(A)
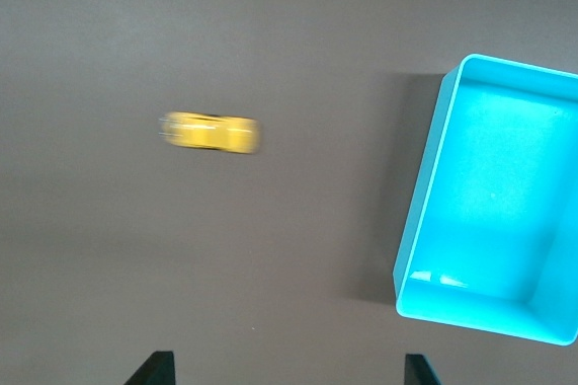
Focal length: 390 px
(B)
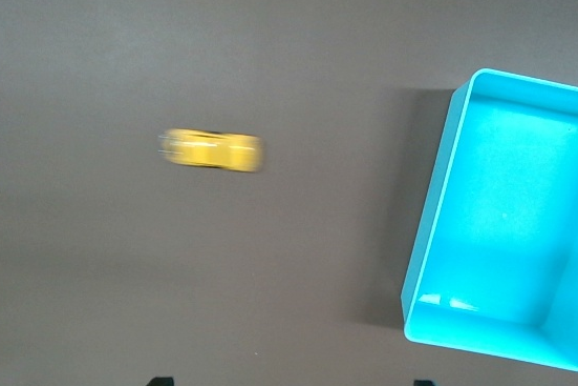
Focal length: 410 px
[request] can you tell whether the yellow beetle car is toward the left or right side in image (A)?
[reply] left
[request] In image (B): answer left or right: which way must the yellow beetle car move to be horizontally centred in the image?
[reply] right
